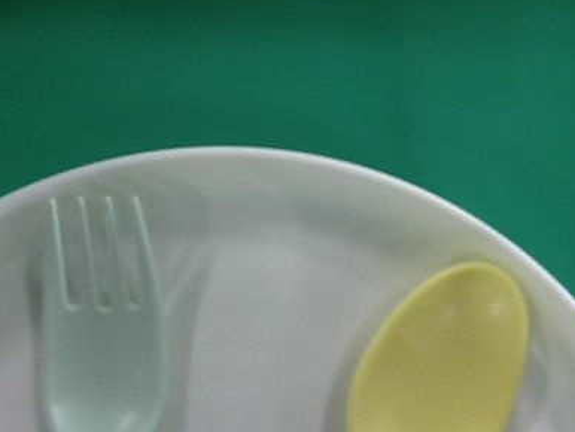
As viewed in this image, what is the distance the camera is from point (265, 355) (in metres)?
0.151

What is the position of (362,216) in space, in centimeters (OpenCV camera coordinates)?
(1.5, 0.0, 14.2)

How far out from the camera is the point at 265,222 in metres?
0.147

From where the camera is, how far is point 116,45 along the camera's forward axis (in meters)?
0.152

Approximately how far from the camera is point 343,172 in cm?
13.4

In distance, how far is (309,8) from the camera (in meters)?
0.151

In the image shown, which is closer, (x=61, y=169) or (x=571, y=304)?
(x=571, y=304)

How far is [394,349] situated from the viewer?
0.480 ft

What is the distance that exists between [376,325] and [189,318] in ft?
0.130

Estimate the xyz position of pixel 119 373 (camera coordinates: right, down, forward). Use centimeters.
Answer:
(-3.4, 3.2, 14.8)

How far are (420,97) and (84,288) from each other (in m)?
0.083

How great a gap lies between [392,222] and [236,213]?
33 millimetres

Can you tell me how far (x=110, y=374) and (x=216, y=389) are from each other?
2.2 cm

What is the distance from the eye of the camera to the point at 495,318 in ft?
0.468

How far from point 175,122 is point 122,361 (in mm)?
52

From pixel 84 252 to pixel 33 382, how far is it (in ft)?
0.098

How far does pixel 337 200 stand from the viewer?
140 millimetres

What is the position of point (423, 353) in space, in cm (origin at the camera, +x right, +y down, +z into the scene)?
(2.9, 2.9, 14.6)

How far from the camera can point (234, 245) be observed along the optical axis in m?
0.149
